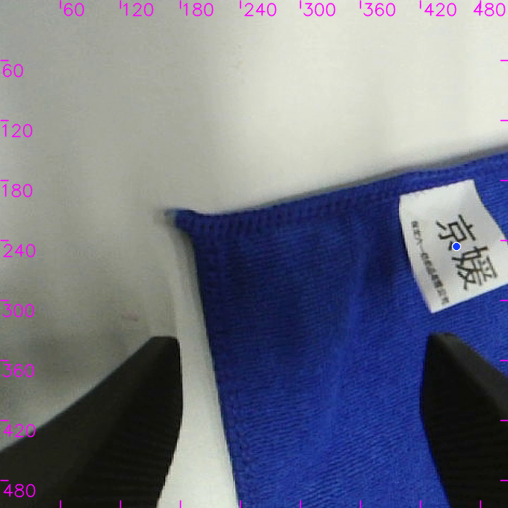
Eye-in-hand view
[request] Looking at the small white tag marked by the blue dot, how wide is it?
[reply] I'd say 1.0 inches.
